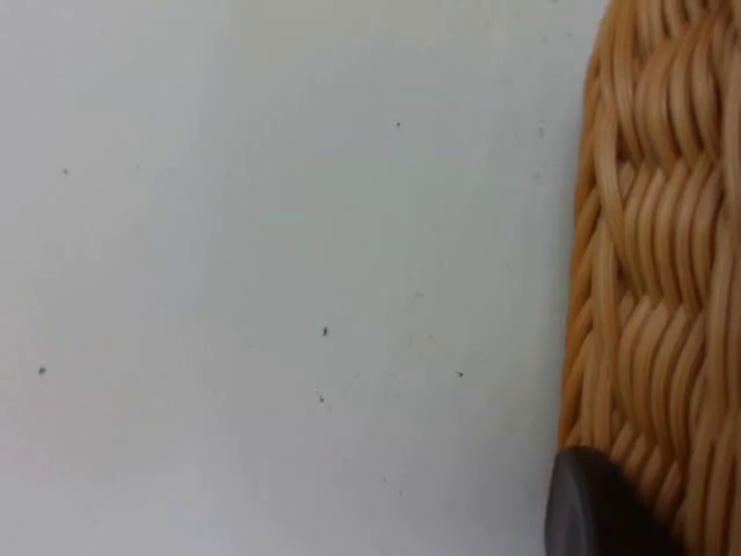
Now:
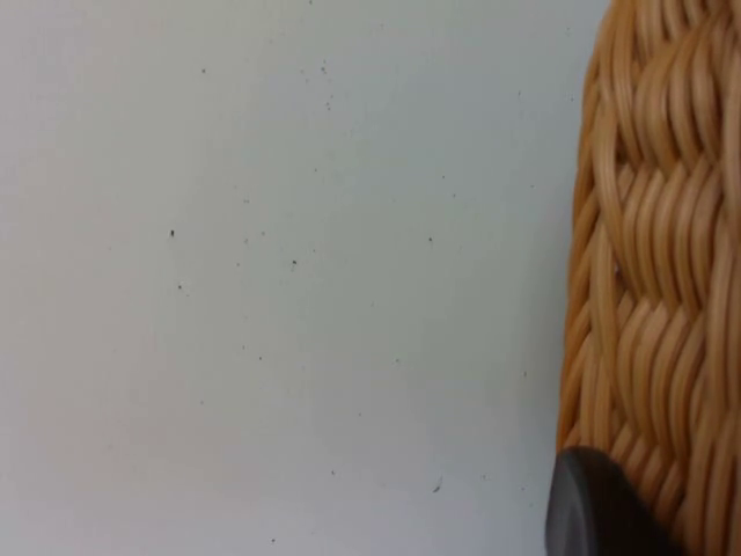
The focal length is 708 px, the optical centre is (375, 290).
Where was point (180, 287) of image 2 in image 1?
[323, 400]
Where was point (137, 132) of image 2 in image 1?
[303, 196]
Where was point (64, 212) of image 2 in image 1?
[198, 295]
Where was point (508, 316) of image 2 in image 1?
hidden
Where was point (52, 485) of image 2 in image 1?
out of view
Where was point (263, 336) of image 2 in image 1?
[412, 467]
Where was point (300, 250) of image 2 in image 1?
[474, 361]
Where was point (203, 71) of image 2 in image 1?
[395, 120]
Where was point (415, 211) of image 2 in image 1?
hidden
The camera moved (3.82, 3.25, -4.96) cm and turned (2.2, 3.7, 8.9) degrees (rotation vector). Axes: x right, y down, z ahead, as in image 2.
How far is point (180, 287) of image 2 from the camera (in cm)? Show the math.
Same point in image 1: (323, 400)
Lens distortion: small
Corrected for the turn = (323, 400) rotated by (-2.2, -3.7, -8.9) degrees = (296, 439)
Shift in y = 439 - 287 = 152 px
Pixels from centre = 439 - 290 = 149 px
Depth = (focal length * move down - pixels from centre * move ahead) / shift = (708 * 3.25 - 149 * (-4.96)) / 152 = (2301 - (-739.04)) / 152 = 3040.04 / 152 = 20.0 cm
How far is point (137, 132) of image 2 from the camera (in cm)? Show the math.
Same point in image 1: (303, 196)
Lens distortion: small
Corrected for the turn = (303, 196) rotated by (-2.2, -3.7, -8.9) degrees = (245, 239)
Shift in x = 245 - 137 = 108 px
Pixels from centre = 245 - 375 = -130 px
Depth = (focal length * move right - pixels from centre * move ahead) / shift = (708 * 3.82 - (-130) * (-4.96)) / 108 = (2704.56 - 644.8) / 108 = 2059.76 / 108 = 19.1 cm
